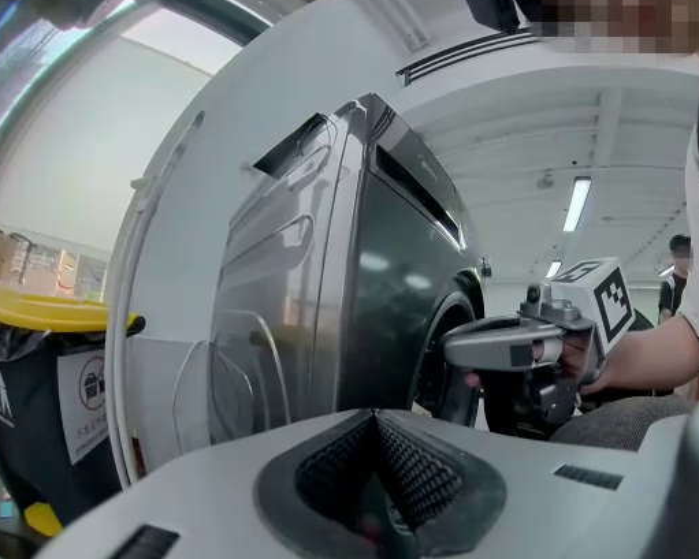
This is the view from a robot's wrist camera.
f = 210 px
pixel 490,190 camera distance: 210.2 cm.
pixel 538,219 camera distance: 219.1 cm.
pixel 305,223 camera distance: 19.8 cm.
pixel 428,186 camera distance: 23.1 cm.
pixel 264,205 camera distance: 32.0 cm.
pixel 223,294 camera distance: 40.0 cm.
